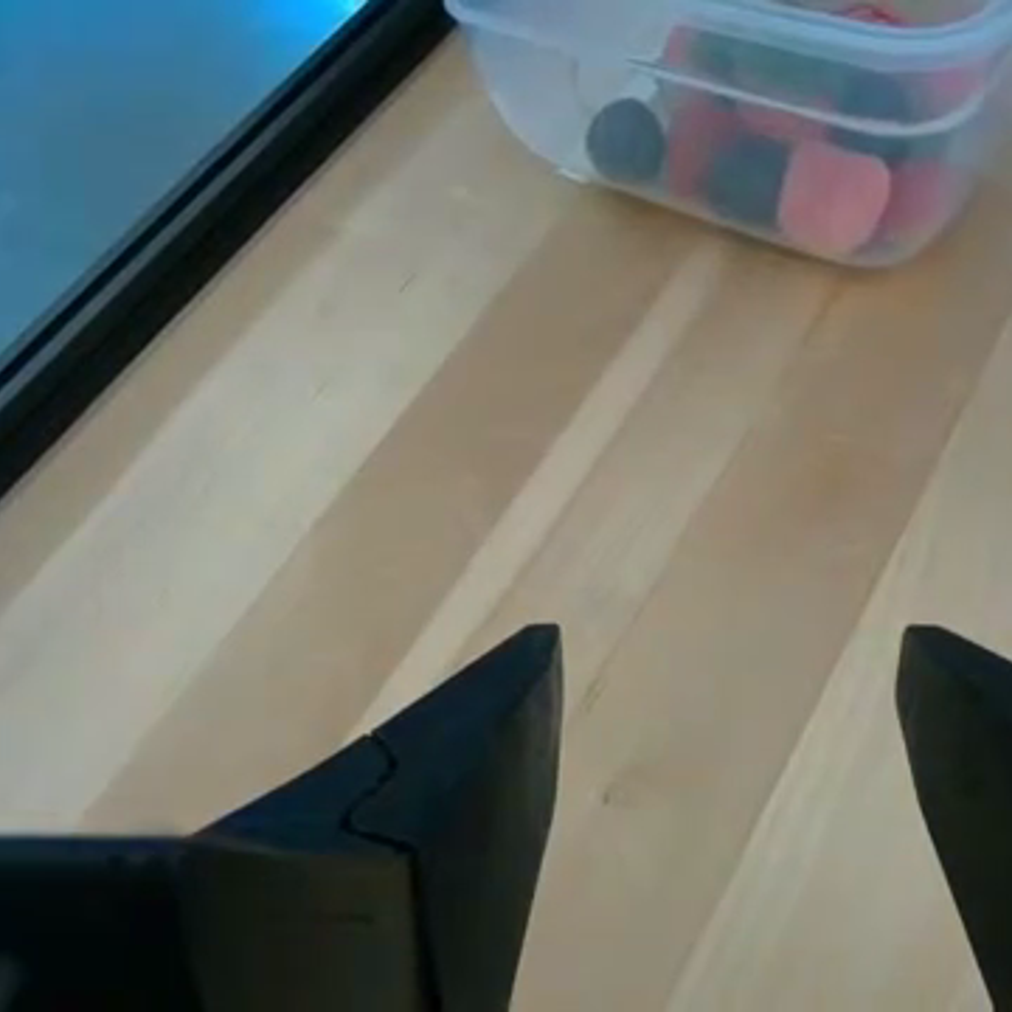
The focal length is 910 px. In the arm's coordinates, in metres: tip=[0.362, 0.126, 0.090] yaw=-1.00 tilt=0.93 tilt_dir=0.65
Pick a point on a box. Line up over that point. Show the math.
Box: at (751, 102)
Going straight down, the gripper lands at: (739, 862)
Error right in the image ≈ 0.016 m
Error up in the image ≈ 0.163 m
Image right, in the arm's axes = (cos(yaw), sin(yaw)) = (cos(-1.00), sin(-1.00)) = (0.540, -0.841)
Image up, in the arm's axes = (-sin(yaw), cos(yaw)) = (0.841, 0.540)
Move = error right · image right + error up · image up = 0.016 · (0.540, -0.841) + 0.163 · (0.841, 0.540) = (0.146, 0.075) m
Target = tip + move = (0.362, 0.126) + (0.146, 0.075) = (0.508, 0.201) m
Length of the move = √(0.146² + 0.075²) = 0.164 m
Lined up to begin with (within 0.02 m)? 0.164 ≥ 0.02, so no
